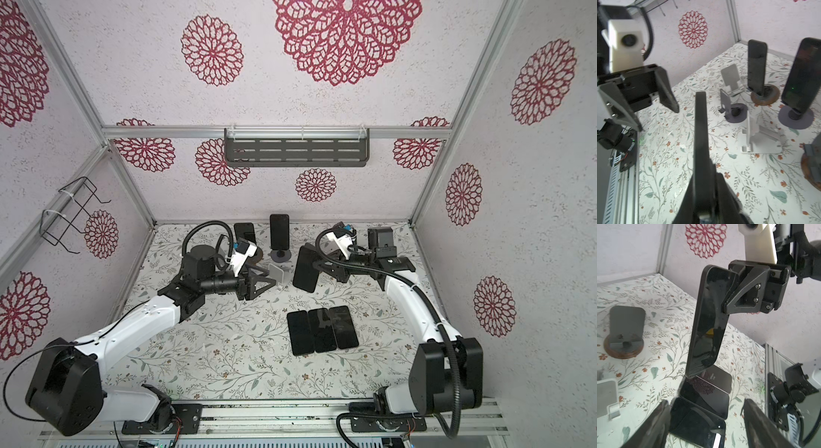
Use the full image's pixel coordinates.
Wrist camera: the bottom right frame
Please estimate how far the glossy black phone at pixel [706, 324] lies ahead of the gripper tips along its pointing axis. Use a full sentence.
Only counting the approach direction, the glossy black phone at pixel [706, 324] is forward of the fingertip plane by 3.7 inches.
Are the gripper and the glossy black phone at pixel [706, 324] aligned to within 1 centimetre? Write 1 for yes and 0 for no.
0
